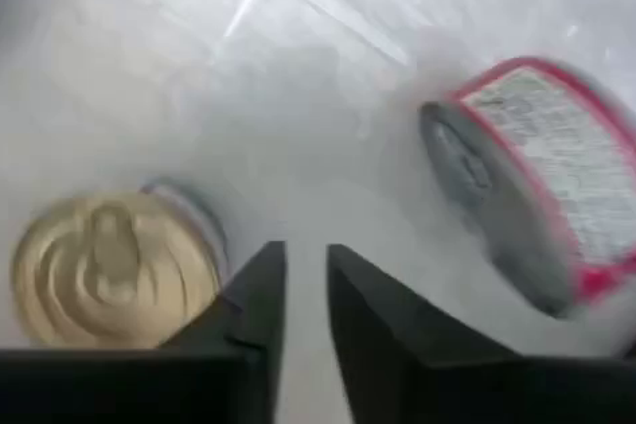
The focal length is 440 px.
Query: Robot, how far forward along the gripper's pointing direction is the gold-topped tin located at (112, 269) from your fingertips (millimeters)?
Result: 57
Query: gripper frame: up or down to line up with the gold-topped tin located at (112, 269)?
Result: down
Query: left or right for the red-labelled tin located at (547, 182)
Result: right
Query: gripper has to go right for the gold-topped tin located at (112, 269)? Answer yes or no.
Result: No
